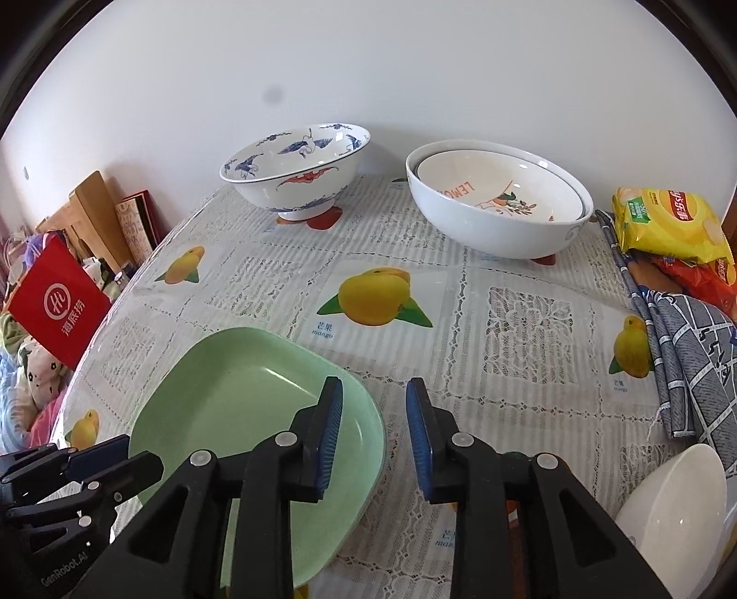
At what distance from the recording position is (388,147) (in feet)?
1.161

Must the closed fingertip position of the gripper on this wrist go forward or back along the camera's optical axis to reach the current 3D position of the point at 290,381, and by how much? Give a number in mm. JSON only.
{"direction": "forward", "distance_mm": 52}

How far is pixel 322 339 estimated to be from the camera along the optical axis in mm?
213

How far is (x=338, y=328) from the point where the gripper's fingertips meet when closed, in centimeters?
9.6

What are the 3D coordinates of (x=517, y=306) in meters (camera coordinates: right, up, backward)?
(0.119, 0.007, -0.215)

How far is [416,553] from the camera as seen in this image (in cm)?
11.8

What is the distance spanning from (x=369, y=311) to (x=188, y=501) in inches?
7.32

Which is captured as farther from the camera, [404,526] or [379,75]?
[379,75]

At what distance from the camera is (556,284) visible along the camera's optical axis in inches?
8.94

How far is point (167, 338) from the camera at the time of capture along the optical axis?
224 millimetres

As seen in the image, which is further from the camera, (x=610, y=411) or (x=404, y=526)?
(x=610, y=411)

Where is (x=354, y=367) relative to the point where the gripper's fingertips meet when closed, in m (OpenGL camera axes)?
(-0.015, 0.000, -0.068)

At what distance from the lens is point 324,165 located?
235 millimetres

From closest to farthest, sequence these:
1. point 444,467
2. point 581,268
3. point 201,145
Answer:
point 444,467 → point 581,268 → point 201,145

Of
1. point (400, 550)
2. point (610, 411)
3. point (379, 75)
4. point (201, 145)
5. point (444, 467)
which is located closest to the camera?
point (444, 467)

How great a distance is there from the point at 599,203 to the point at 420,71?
318 mm

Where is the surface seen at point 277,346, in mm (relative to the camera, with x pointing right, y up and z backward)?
(-63, -21, -178)

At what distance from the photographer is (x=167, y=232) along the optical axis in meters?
0.592

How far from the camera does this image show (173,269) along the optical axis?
0.953 ft

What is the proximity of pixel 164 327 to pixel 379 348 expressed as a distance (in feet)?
0.720

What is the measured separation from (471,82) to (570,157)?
16.9cm

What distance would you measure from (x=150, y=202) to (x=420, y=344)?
744 millimetres

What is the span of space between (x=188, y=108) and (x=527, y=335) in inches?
24.69

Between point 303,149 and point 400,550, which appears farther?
point 303,149

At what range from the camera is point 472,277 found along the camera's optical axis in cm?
23.6

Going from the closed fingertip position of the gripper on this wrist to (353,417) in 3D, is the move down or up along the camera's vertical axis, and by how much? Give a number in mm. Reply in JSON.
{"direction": "down", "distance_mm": 26}

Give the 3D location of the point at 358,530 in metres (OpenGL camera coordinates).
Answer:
(-0.009, -0.125, -0.130)
